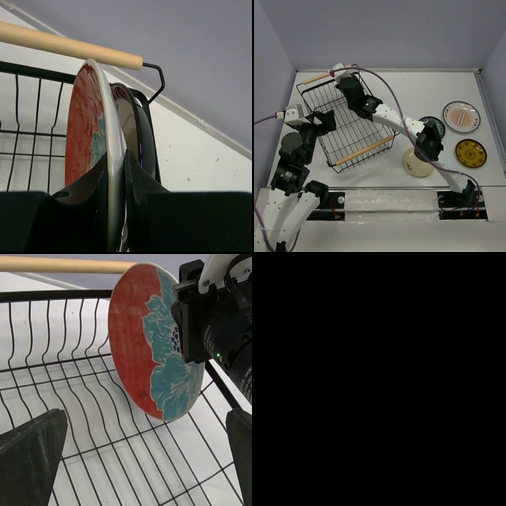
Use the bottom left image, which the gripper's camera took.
Prompt: How far does the floral plate near (149, 342) lie from the point of view of this shot, in cm? Just the number.
Response: 39.5

